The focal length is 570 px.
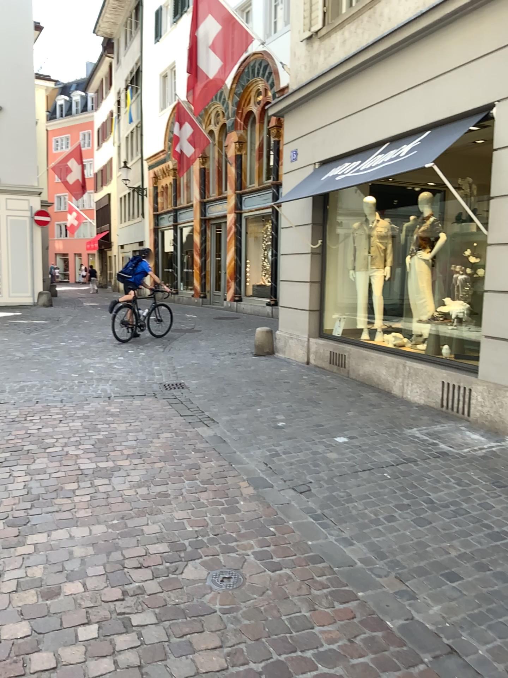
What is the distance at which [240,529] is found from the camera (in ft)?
10.5

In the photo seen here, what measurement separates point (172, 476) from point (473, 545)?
197 centimetres

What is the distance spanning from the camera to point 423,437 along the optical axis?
189 inches

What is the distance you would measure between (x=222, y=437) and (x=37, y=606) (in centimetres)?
256

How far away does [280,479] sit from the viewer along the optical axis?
13.0 feet

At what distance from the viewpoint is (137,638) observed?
2.23 m

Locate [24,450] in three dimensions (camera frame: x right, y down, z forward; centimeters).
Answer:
(-178, 87, 435)

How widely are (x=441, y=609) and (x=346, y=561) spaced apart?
1.74 feet

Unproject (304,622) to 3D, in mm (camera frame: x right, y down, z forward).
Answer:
(208, 1203, 2389)

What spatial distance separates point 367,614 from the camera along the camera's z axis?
2.48 m

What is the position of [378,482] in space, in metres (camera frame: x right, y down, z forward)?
(0.85, 1.00, 3.92)

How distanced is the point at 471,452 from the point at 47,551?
3.15 m

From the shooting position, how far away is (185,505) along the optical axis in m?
3.48

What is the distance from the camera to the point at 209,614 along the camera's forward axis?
7.86ft

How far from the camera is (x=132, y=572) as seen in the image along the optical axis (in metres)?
2.69

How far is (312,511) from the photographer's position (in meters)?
3.48
